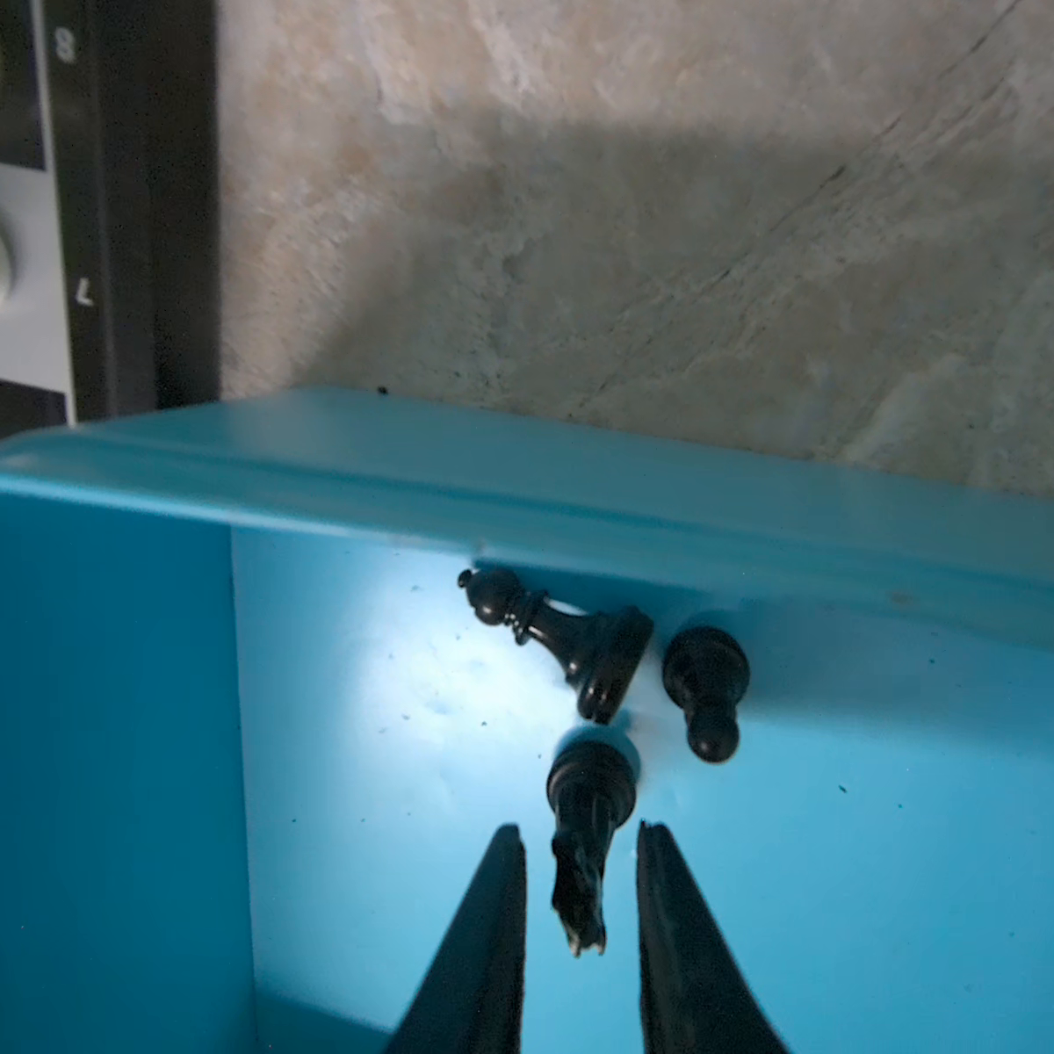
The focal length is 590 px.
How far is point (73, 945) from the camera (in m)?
0.091
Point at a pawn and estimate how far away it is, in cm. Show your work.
Pixel: (707, 683)
Opposite edges: (687, 629), (737, 748)
Size in the image = sqrt((737 - 687)^2 + (748 - 629)^2) = 129 px
Actual size ≈ 2.2 cm
Distance from the camera = focal length * actual size / size in the image = 590 * 2.2 / 129 = 10.1 cm
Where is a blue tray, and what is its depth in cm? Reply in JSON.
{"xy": [77, 731], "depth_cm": 8.6}
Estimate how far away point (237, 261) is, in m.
0.105
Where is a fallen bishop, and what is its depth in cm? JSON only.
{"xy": [552, 631], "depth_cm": 10.3}
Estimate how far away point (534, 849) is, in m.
0.128
